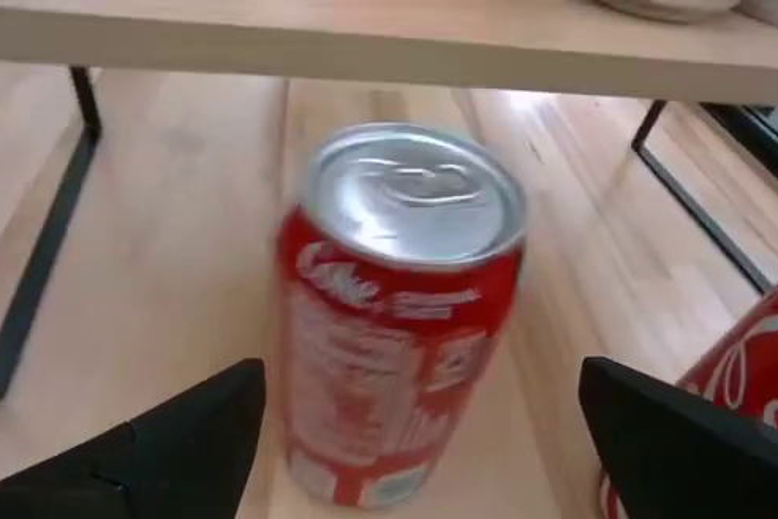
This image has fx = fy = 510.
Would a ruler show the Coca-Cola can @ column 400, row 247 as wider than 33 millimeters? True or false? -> True.
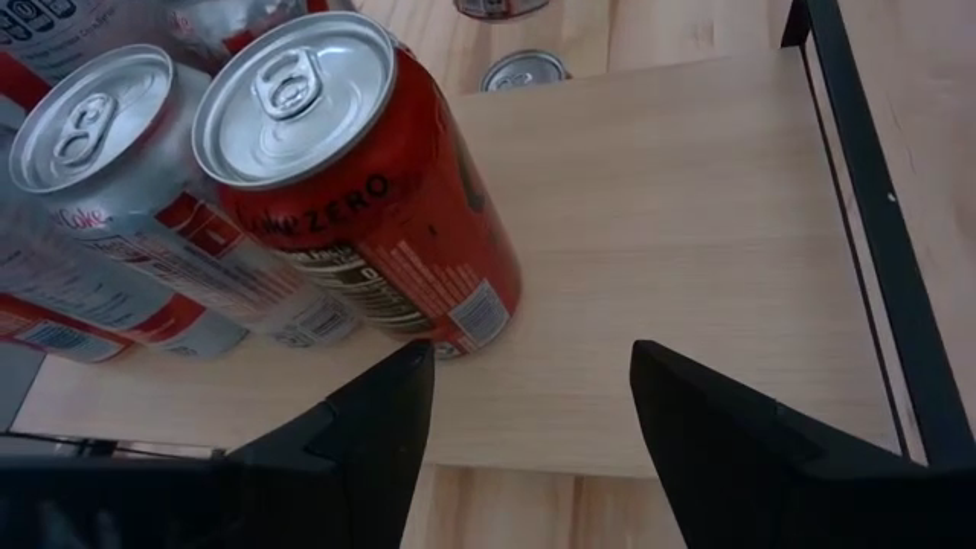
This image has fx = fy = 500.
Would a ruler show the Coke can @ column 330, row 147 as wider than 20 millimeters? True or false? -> True.
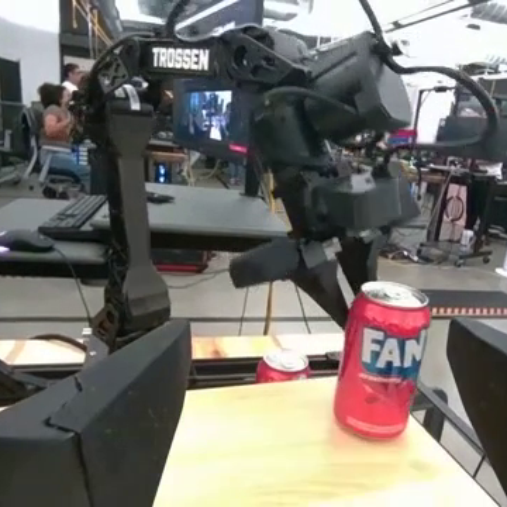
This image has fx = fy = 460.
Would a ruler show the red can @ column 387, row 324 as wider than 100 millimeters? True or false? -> False.
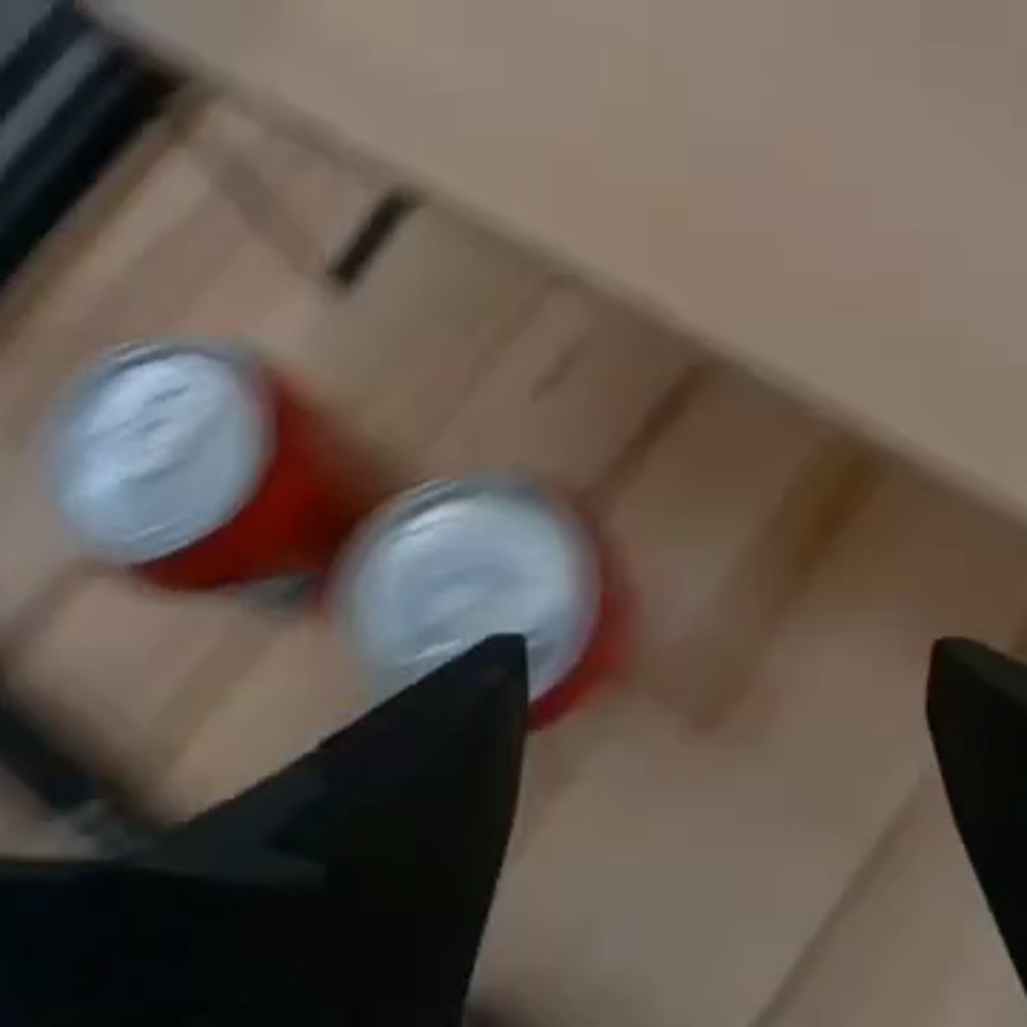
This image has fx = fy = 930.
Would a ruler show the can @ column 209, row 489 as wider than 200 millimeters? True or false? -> False.
